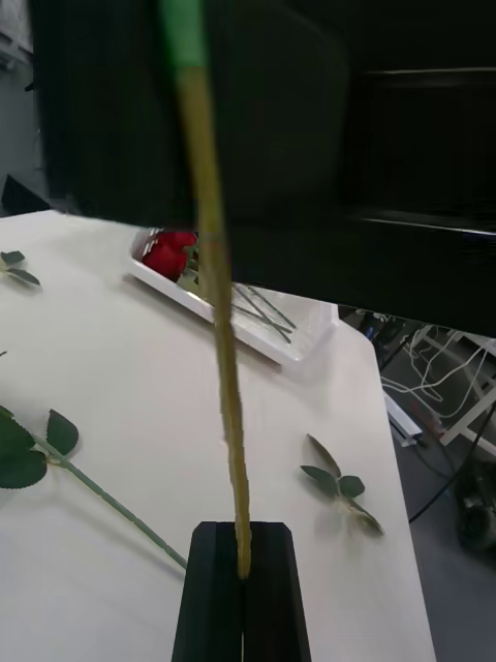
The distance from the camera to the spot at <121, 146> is 0.060 m.
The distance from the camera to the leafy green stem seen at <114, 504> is 0.338 m.
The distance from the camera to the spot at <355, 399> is 0.746 m.
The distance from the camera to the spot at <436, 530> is 1.889 m.
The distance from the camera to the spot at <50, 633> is 0.253 m.
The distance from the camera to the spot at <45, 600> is 0.265 m.
